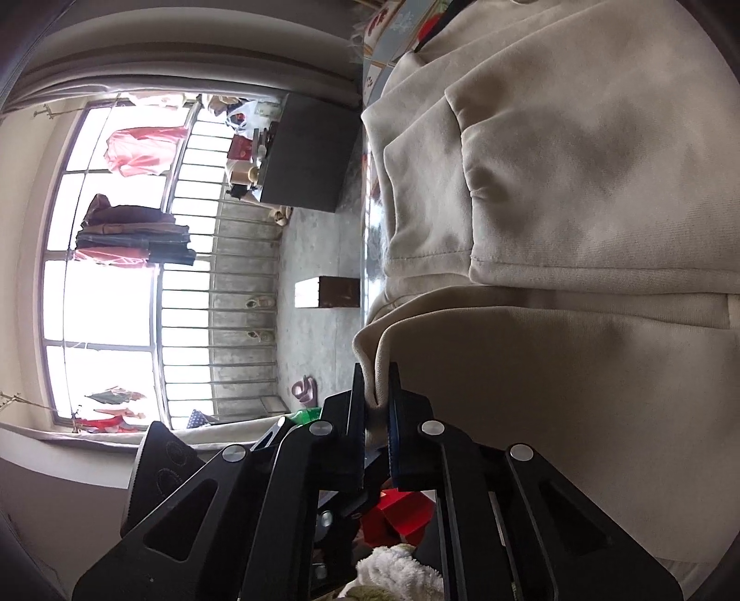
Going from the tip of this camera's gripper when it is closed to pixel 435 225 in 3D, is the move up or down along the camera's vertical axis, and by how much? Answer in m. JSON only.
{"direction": "up", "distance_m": 0.081}

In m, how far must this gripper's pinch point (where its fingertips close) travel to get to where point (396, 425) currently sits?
0.047

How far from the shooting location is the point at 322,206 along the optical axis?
1.361m

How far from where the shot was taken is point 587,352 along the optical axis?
9.1cm

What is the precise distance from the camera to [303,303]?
1239mm

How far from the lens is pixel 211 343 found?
2.020m

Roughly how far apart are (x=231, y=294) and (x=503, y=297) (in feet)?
7.601

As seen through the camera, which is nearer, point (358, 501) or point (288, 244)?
point (358, 501)

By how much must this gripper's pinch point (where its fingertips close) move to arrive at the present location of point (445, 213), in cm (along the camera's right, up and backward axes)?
(3.6, 8.7, -1.9)

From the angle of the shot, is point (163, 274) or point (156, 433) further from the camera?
point (163, 274)

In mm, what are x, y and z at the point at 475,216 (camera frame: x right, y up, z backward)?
(47, 43, -127)

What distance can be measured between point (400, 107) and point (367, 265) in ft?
0.473

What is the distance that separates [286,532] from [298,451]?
2.7 cm

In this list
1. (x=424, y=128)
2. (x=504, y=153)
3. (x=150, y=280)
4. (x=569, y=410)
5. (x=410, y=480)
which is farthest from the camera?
(x=150, y=280)

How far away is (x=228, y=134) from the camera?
186.4 cm

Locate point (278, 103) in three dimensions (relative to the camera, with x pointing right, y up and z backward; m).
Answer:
(-0.476, 0.965, -1.053)

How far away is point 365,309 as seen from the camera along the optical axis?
0.262 meters

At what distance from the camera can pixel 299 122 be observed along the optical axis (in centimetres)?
108.3

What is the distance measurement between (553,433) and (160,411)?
8.817 ft

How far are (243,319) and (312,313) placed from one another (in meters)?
0.910

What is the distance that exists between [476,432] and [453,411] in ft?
0.053

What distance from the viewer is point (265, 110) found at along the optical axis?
40.55 inches

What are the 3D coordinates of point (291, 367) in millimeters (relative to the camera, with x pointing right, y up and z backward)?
(-623, -457, -1948)

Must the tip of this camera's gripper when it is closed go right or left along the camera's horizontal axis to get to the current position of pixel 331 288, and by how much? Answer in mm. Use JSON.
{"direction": "left", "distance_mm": 184}

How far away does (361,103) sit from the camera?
3.953 ft

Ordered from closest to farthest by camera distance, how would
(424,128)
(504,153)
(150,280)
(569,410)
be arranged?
(569,410)
(504,153)
(424,128)
(150,280)

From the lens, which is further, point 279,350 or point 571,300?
point 279,350
